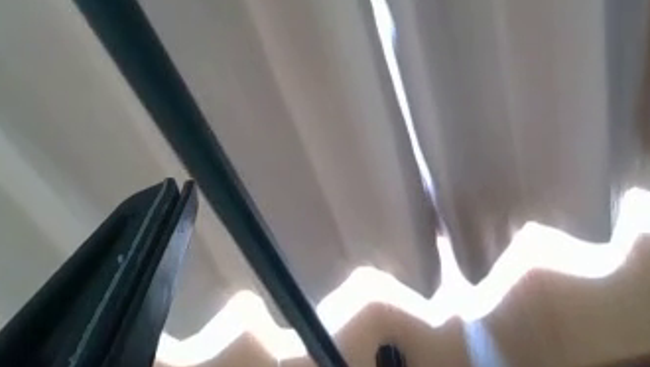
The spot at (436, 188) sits 25.6 inches from the camera.
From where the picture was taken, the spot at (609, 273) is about 31.3 inches away.
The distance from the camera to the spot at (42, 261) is 29.0 inches.
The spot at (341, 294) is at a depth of 32.0 inches.
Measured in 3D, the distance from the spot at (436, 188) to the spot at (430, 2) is 8.3 inches.
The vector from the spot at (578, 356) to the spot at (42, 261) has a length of 25.3 inches.
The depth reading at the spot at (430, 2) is 19.7 inches.
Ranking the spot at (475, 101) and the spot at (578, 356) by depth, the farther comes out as the spot at (578, 356).
